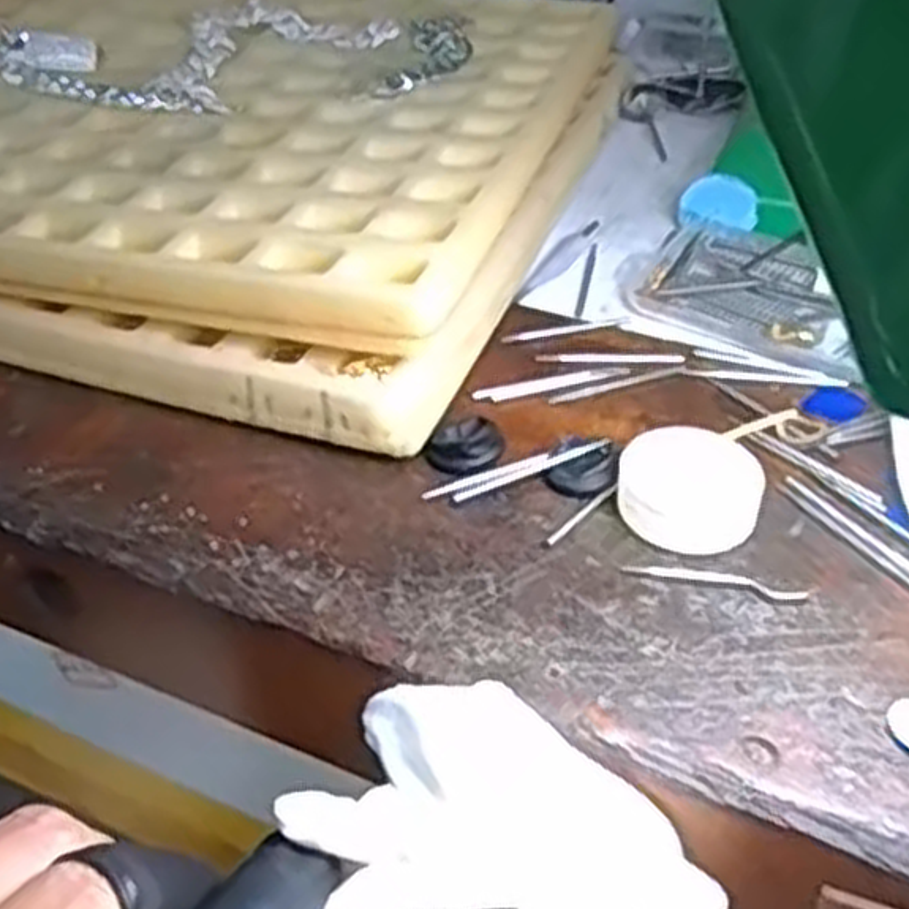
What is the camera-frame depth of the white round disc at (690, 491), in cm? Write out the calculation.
Edges: (615, 488), (766, 488)
Real size across the view ≈ 3.6 cm
Size in pixels = 766 - 615 = 151 px
Focal length ≈ 1200 px
Distance from the camera = focal length * real size / size in pixels = 1200 * 3.6 / 151 = 28.6 cm
